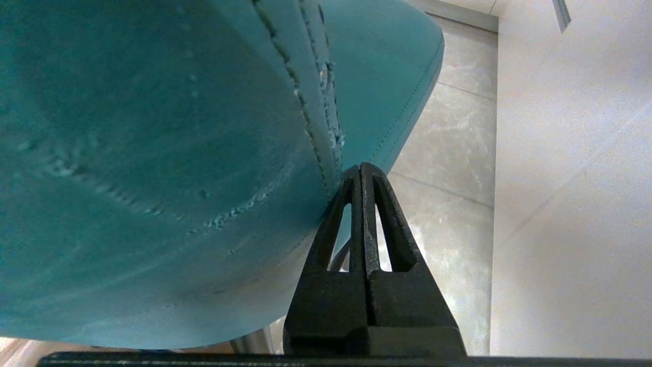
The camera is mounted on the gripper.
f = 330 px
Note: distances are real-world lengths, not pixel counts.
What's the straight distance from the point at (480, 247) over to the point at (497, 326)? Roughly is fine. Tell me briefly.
Estimated: 20 cm.
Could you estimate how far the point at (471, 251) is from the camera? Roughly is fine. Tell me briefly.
That's 85 cm.
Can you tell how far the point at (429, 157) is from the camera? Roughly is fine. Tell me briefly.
Close to 106 cm.
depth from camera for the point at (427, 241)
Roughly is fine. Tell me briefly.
The point at (427, 241) sits about 86 cm away.
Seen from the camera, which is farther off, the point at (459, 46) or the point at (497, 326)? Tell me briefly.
The point at (459, 46) is farther.
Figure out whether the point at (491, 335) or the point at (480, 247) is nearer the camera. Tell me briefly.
Closer: the point at (491, 335)
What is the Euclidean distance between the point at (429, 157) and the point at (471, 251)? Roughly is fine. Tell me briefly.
About 34 cm apart.
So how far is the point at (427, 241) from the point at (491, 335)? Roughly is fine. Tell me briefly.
approx 25 cm
